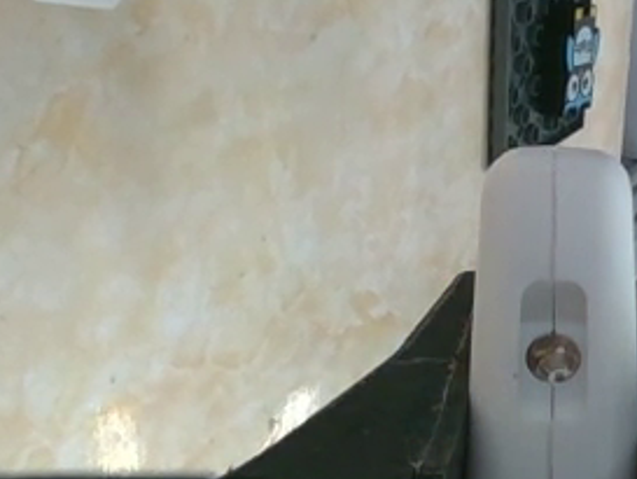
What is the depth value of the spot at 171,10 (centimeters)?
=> Approx. 37.9cm
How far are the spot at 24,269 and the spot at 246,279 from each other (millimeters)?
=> Approx. 113mm
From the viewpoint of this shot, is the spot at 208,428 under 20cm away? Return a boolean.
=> False
